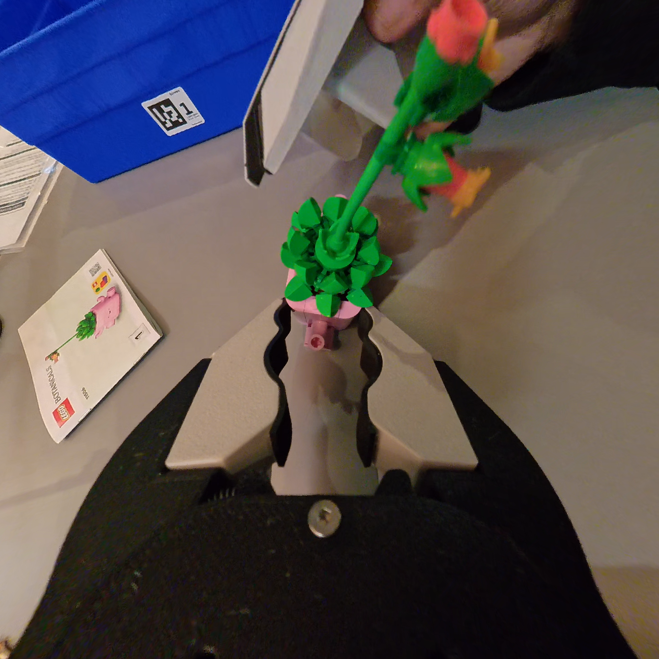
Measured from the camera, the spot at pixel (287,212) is 21.4 centimeters away.
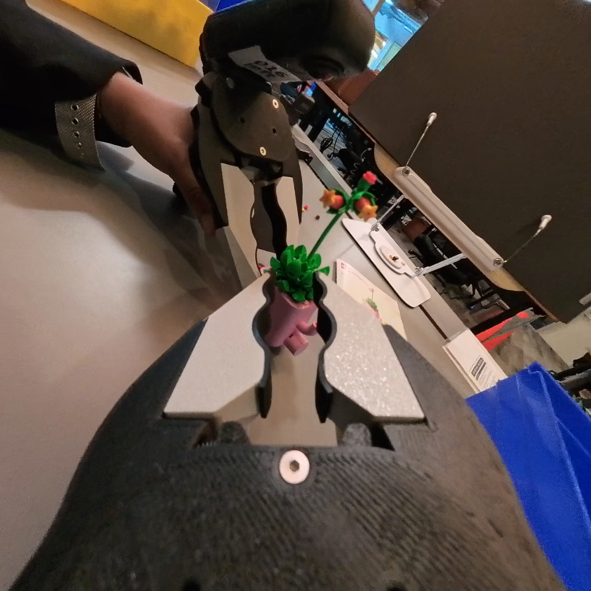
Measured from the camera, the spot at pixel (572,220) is 35.0 centimeters away.
